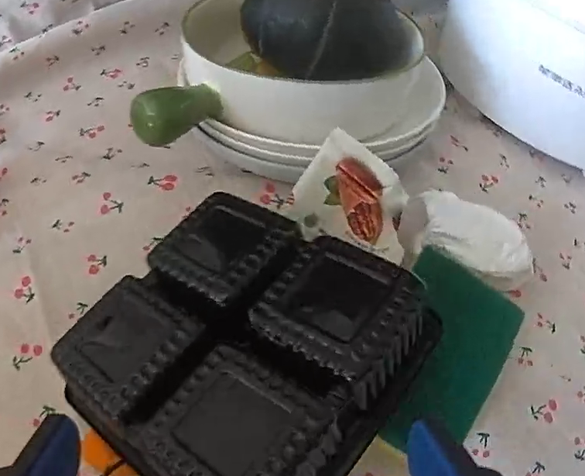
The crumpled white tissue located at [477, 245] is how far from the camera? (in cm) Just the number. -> 21.3
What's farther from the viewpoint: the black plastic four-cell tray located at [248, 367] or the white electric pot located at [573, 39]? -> white electric pot
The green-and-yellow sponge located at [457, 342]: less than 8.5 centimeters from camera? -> Nope.
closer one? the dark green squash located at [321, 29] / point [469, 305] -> point [469, 305]
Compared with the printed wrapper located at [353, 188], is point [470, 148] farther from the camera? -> Yep.
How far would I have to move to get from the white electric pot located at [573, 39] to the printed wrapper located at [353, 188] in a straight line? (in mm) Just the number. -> 193
